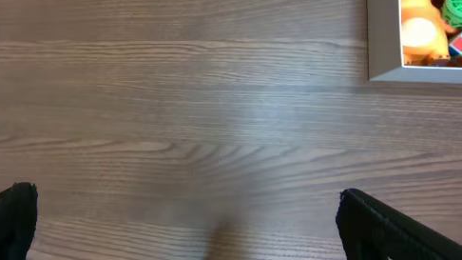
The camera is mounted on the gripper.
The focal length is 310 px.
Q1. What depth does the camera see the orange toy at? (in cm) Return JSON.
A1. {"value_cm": 38.1}

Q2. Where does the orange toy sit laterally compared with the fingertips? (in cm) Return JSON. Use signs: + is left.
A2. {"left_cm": -29.5}

